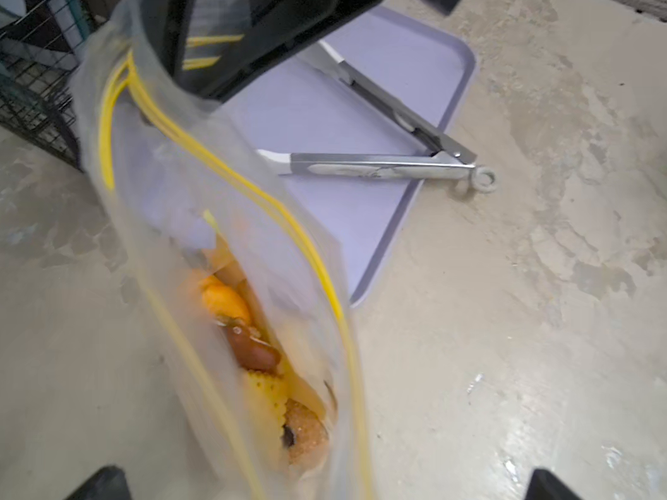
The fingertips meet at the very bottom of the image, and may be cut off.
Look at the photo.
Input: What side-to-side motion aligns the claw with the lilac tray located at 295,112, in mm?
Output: 30 millimeters to the left
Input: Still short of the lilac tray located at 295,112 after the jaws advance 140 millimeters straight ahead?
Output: Yes
